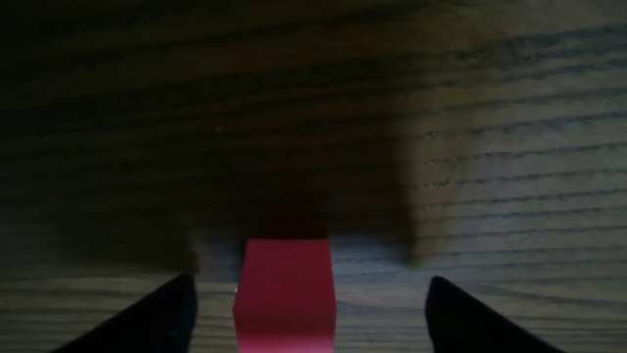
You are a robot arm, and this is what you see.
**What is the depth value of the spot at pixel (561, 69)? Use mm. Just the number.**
76

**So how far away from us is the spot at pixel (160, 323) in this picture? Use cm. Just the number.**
7.9

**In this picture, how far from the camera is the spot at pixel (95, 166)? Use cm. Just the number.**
8.8

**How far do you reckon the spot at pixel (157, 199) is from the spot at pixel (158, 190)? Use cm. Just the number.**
0.3

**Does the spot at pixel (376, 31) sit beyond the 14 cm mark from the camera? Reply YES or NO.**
NO

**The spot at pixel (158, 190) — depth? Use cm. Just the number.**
9.2

